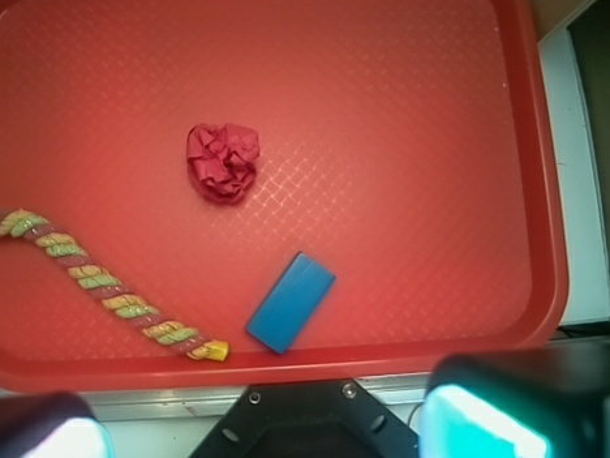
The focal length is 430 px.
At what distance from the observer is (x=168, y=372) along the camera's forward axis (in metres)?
0.26

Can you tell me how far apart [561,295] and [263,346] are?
7.94 inches

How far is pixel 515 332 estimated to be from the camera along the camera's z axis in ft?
0.95

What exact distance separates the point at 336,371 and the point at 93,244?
18.1 cm

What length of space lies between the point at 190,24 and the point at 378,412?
0.29m

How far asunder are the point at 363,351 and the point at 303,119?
161mm

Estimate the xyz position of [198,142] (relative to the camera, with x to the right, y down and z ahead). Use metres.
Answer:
(-0.063, -0.052, 0.257)

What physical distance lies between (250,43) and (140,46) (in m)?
0.08

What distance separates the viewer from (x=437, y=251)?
0.978 feet

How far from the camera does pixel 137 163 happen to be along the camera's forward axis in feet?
0.94

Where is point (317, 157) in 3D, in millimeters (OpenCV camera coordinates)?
(8, -49, 299)

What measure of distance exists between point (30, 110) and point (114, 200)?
89 millimetres

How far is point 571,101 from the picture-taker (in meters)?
0.32

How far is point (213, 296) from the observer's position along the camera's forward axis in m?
0.28

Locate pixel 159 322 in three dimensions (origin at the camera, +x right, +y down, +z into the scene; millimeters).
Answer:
(-92, 59, 263)

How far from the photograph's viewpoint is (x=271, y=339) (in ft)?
0.88

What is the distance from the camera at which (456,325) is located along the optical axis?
0.29 m

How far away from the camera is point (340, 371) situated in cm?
26.6
